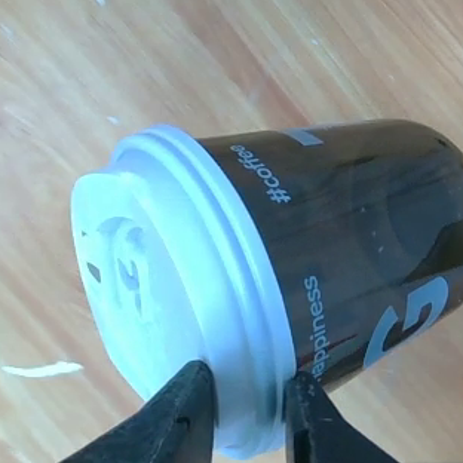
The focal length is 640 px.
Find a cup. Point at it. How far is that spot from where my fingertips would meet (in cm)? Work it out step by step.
Where the fingertips would meet: at (248, 379), depth ≈ 14.9 cm
Cup: at (282, 247), depth ≈ 13.6 cm
Ahead = object depth - fingertip depth = 13.6 - 14.9 = -1.3 cm
Right of the fingertips ≈ 0.8 cm
Down from the fingertips ≈ -3.0 cm
Total distance = √(ahead² + right² + down²) = √((-1.3)² + 0.8² + (-3.0)²) = 3.4 cm
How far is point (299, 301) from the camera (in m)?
0.137
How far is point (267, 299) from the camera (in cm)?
13.2
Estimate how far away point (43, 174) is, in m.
0.272
